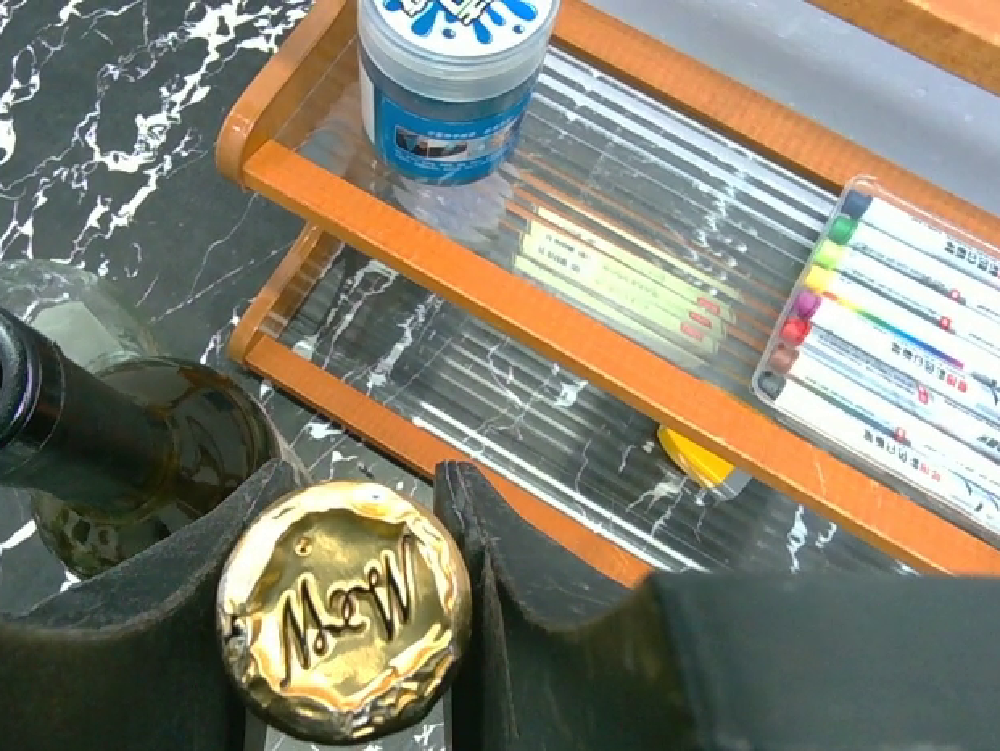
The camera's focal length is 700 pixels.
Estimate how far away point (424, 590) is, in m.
0.08
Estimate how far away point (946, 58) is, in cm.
13.6
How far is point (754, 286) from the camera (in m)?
0.27
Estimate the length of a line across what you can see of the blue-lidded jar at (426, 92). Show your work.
Actual size ≈ 5.8 cm
Edges: (363, 92), (530, 92)
Size in the image = 530 - 363 = 167 px
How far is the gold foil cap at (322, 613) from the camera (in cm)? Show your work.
Actual size ≈ 2.9 cm
Edges: (218, 613), (471, 613)
Size in the image = 471 - 218 = 253 px
Depth = focal length · actual size / size in the image = 700 · 2.9 / 253 = 8.0 cm
